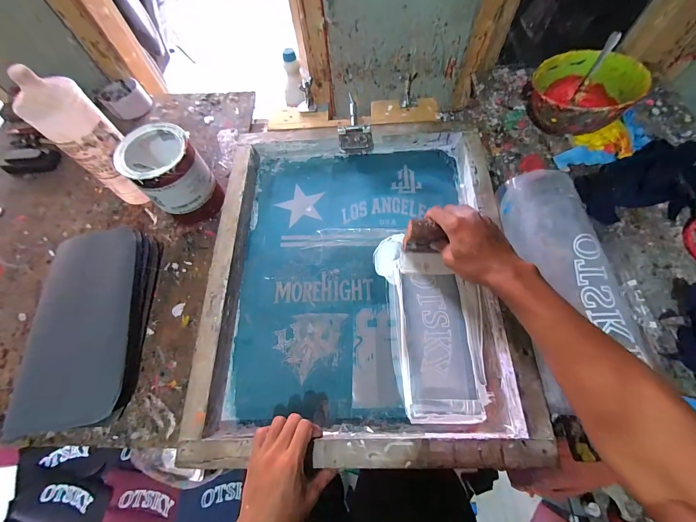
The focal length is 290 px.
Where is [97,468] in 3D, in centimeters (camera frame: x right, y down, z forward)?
(-76.8, 63.7, 90.5)

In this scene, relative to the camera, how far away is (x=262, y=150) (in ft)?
1.922

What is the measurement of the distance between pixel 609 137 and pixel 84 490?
5.338 feet

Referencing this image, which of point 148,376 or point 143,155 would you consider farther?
point 143,155

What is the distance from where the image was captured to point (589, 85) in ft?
1.839

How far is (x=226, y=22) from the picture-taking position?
6.212ft

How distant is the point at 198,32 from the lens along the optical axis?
1788 millimetres

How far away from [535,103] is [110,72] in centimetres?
89.8

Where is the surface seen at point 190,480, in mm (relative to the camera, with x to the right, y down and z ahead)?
(-391, 547, 732)

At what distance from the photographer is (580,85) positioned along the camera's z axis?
0.567 m

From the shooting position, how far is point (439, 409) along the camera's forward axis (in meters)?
0.405

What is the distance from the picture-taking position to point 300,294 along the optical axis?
0.482 m

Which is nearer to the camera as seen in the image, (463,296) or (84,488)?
(463,296)

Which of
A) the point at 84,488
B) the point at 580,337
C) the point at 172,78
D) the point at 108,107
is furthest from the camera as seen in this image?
the point at 172,78

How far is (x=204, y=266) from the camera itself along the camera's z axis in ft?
1.685

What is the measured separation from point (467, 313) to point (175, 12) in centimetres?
225.4

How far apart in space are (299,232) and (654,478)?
0.499 meters

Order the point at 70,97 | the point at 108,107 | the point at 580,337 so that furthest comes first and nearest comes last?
the point at 108,107 > the point at 70,97 > the point at 580,337

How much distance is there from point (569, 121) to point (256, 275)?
59.9 cm

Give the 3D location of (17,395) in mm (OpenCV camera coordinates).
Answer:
(-463, 189, 413)

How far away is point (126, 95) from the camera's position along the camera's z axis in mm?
657

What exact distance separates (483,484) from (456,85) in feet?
3.551
